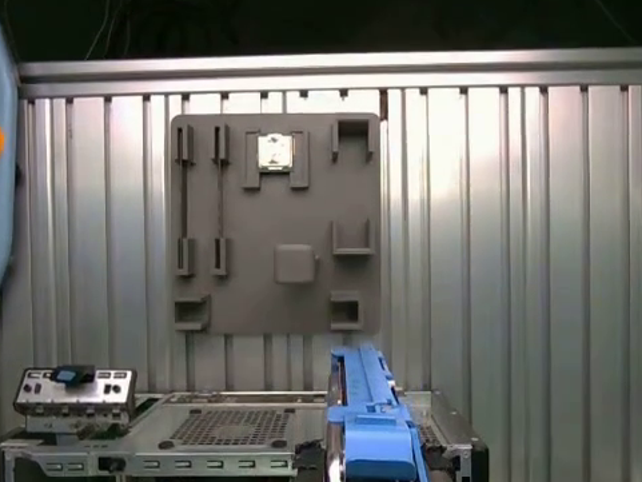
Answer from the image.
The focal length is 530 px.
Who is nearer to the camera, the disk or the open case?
The disk.
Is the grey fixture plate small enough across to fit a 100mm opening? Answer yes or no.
No.
